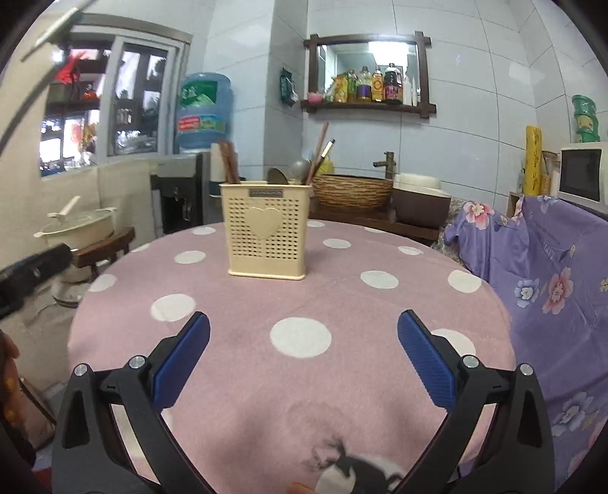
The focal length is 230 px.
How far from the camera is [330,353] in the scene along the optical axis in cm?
23.2

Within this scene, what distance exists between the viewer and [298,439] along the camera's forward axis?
0.437ft

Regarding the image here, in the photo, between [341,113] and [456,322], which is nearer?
[456,322]

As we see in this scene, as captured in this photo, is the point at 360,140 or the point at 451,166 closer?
the point at 451,166

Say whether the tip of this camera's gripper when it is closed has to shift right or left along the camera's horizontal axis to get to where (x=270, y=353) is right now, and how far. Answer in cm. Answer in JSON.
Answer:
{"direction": "left", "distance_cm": 3.5}

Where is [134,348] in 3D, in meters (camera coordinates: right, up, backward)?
(-0.195, -0.119, -0.199)

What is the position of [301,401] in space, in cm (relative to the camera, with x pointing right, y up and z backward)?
(-0.1, -13.5, -17.2)

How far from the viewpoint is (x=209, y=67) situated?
101.8 centimetres

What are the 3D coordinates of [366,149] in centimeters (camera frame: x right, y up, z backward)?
(36.1, 55.1, -121.3)

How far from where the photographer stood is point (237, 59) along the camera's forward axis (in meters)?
0.93

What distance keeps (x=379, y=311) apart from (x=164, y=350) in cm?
29.0

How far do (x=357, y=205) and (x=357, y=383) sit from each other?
81.3cm

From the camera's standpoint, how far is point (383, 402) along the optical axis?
166 millimetres

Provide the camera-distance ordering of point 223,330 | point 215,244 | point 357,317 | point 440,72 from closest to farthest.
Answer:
point 223,330, point 357,317, point 215,244, point 440,72

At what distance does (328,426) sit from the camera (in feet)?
0.48

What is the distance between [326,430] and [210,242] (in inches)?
19.70

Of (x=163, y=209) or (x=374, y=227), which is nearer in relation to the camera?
(x=374, y=227)

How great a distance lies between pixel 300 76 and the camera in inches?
45.75

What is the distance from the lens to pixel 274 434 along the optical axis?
13.8 centimetres

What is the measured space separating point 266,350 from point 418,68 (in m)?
1.48

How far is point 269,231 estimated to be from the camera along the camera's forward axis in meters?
0.36

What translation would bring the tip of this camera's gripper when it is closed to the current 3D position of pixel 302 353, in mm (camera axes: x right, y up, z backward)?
(-1, -78, -103)

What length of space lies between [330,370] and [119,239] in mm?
641

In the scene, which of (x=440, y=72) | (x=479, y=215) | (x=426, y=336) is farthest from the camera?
(x=440, y=72)

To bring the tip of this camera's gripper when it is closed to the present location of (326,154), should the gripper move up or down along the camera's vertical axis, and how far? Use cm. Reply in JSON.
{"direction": "up", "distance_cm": 19.4}

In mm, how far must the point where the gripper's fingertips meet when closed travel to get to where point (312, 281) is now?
261

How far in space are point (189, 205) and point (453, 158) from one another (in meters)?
1.37
